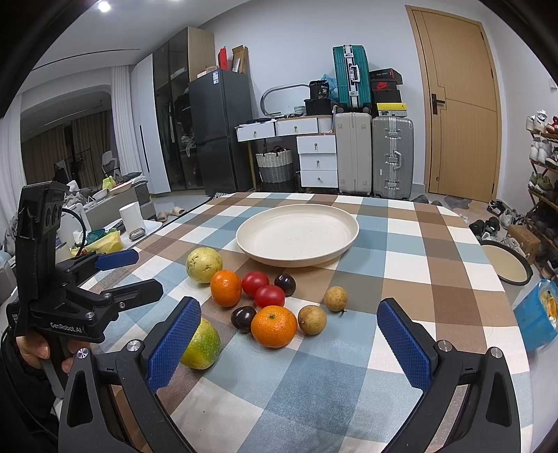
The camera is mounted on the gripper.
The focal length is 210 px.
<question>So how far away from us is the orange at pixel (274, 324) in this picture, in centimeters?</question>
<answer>~17.1cm</answer>
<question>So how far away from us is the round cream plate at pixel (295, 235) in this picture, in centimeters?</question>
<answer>~36.9cm</answer>
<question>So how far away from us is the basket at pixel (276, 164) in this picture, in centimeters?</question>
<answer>~189.5cm</answer>
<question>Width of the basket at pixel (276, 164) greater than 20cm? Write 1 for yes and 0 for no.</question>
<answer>1</answer>
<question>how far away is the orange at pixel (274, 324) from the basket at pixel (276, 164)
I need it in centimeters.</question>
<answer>~189.8cm</answer>
